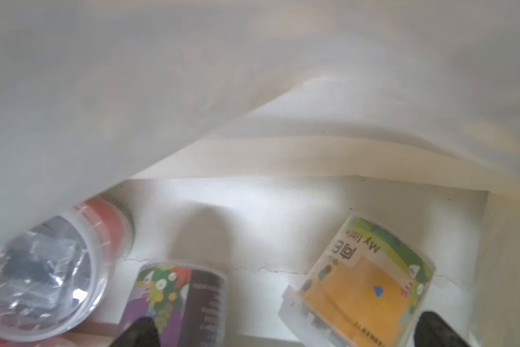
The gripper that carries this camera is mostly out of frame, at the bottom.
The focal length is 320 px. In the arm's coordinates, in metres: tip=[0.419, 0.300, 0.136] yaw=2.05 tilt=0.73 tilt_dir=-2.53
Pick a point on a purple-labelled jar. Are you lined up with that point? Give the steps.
Purple-labelled jar: at (193, 311)
Going straight down, the gripper lands at: (308, 284)
Error right in the image: about -0.056 m
Error up in the image: about -0.007 m
Image right, in the arm's axes = (cos(yaw), sin(yaw)) = (cos(2.05), sin(2.05)) = (-0.461, 0.887)
Image up, in the arm's axes = (-sin(yaw), cos(yaw)) = (-0.887, -0.461)
Move = error right * image right + error up * image up = -0.056 * (-0.461, 0.887) + (-0.007) * (-0.887, -0.461) = (0.032, -0.046) m
Target = tip + move = (0.419, 0.300) + (0.032, -0.046) = (0.451, 0.254) m
Length of the move = sqrt(0.032^2 + (-0.046)^2) = 0.056 m
Lined up (within 0.02 m)? 0.056 >= 0.02, so no
